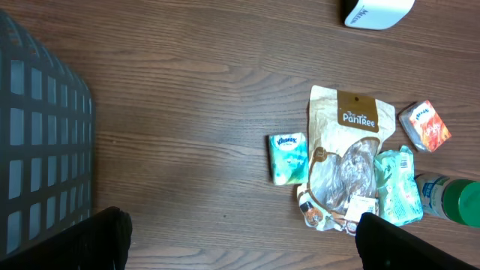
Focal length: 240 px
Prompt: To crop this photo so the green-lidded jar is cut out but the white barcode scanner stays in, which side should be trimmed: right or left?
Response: Right.

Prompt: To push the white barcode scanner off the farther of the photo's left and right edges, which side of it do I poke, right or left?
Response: Right.

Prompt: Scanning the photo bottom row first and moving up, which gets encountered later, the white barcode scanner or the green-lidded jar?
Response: The white barcode scanner.

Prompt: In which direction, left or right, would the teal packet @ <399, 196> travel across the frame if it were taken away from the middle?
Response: Right.

